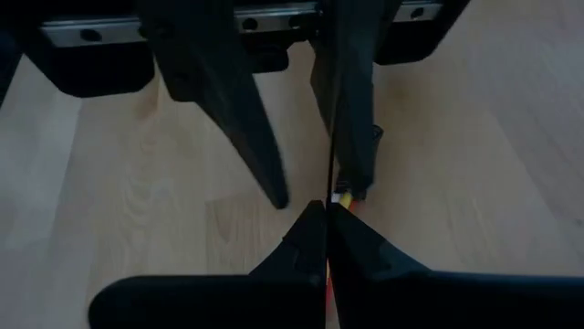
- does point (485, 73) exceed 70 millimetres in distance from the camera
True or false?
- True.
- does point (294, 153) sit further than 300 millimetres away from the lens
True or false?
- False.
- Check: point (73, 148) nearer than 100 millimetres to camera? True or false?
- False.
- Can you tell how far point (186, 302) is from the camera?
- Around 36 millimetres.
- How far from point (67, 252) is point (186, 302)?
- Around 230 millimetres.
